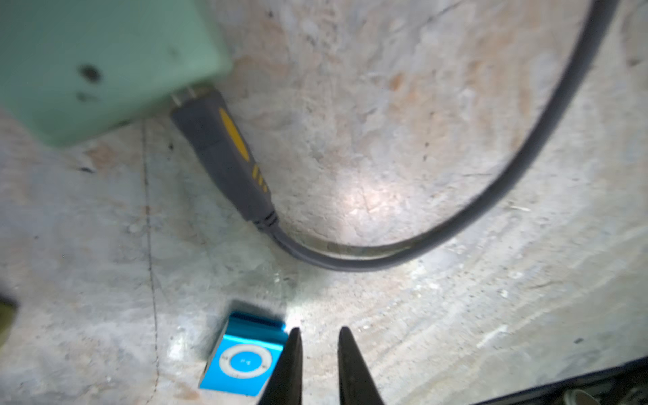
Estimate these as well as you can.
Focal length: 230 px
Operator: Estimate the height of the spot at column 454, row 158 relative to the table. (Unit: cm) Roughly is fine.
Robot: 0 centimetres.
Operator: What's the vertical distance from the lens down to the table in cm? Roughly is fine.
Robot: 8 centimetres.
